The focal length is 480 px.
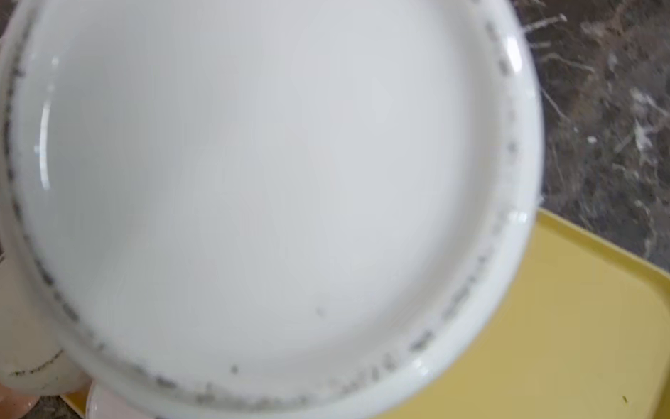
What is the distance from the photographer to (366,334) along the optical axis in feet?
0.218

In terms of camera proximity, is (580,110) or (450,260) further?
(580,110)

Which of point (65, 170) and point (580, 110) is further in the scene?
point (580, 110)

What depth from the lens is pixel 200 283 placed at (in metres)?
0.064

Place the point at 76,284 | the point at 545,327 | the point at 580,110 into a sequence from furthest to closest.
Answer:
1. the point at 580,110
2. the point at 545,327
3. the point at 76,284

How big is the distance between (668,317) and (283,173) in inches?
13.67

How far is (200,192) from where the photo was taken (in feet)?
0.212

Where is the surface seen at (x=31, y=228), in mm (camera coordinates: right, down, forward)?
(-41, 3, 58)

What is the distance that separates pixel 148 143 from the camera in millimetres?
63

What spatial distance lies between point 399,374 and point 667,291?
33.3cm

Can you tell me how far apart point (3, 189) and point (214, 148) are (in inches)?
1.16

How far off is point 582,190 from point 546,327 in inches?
3.57

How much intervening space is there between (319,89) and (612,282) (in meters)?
0.333

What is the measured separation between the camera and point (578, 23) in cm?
39.5

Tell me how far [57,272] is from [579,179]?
1.206ft

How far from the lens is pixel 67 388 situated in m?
0.259

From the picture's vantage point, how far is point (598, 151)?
1.221ft

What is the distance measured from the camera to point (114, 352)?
0.060m

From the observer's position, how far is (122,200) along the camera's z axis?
0.062 m

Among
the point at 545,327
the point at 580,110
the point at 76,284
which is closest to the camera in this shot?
the point at 76,284

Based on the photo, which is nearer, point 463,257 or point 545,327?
point 463,257

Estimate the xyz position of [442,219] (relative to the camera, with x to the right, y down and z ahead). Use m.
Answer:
(0.013, 0.001, 0.069)

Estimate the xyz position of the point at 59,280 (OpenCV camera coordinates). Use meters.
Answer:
(-0.037, 0.009, 0.059)
